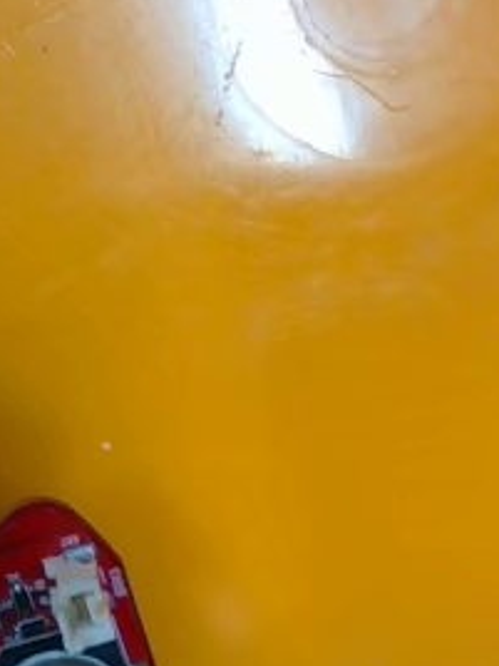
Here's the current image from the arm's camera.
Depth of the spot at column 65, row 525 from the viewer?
Roughly 0.103 m.

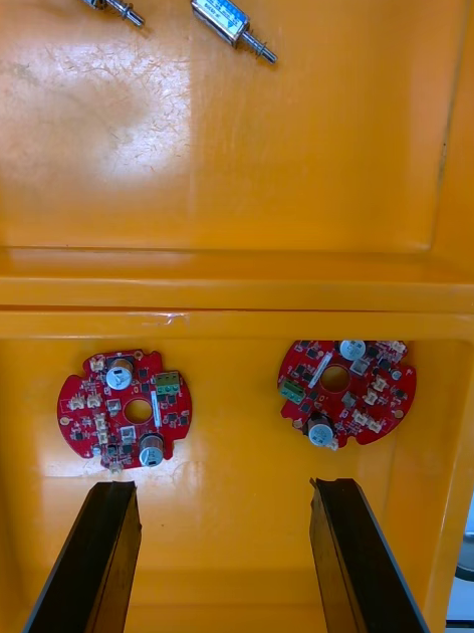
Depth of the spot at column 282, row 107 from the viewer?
Roughly 0.230 m.

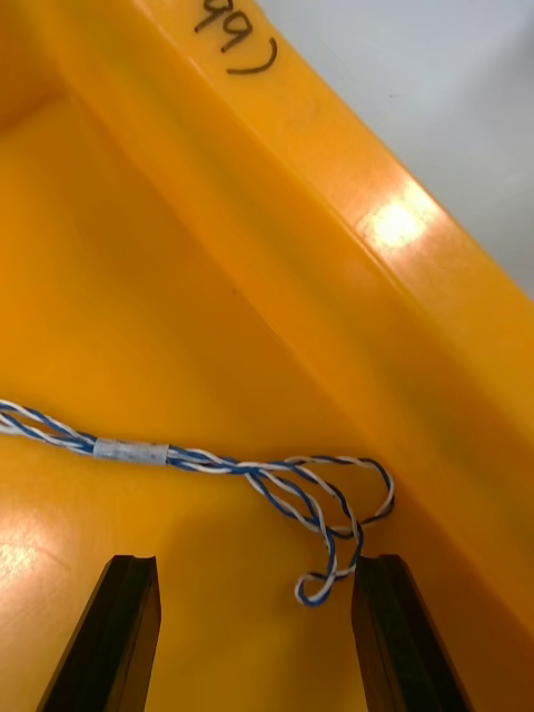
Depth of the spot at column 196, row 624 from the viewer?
Roughly 0.113 m.

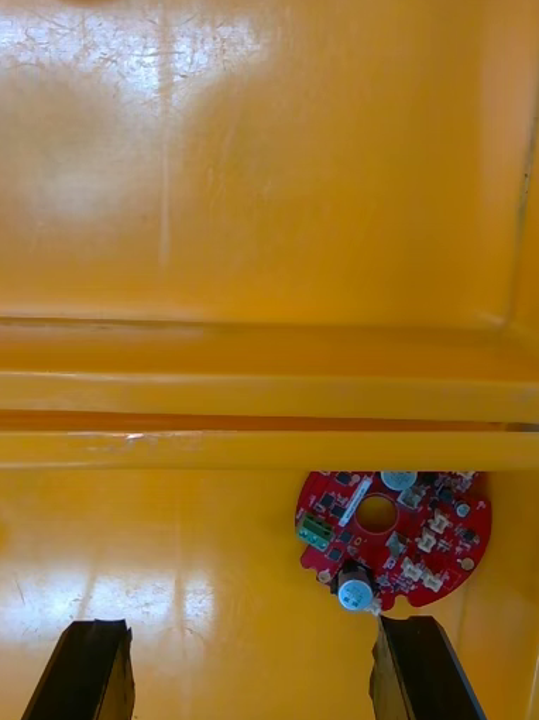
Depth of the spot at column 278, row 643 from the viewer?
Roughly 0.291 m.

